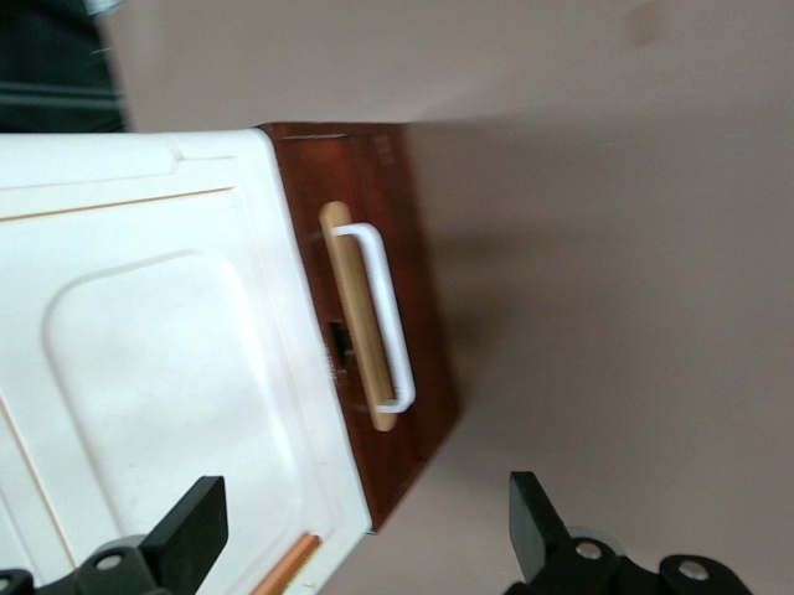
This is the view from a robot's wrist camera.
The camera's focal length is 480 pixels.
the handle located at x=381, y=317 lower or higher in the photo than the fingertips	higher
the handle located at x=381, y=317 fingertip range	0.265 m
